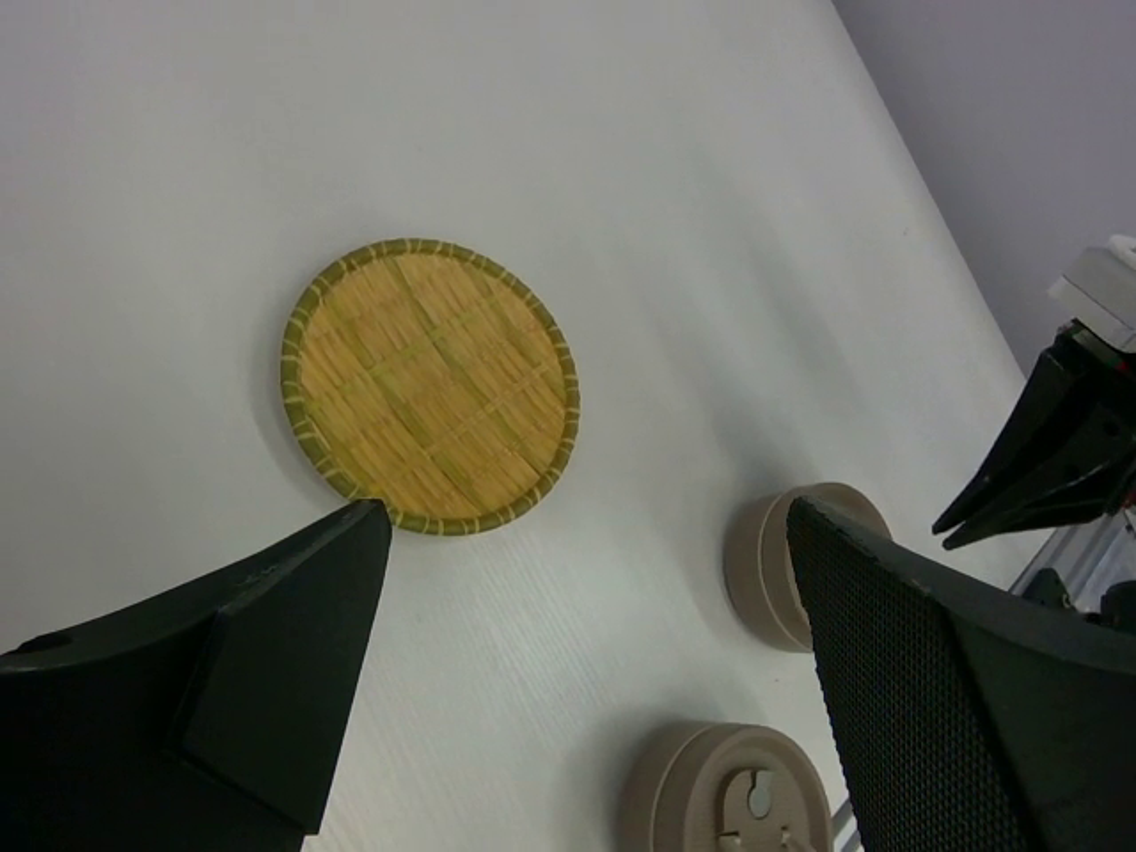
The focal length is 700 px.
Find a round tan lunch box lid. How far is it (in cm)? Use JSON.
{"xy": [712, 788], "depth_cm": 37.5}
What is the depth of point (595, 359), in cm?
48.5
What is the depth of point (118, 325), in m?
0.339
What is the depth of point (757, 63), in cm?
68.6
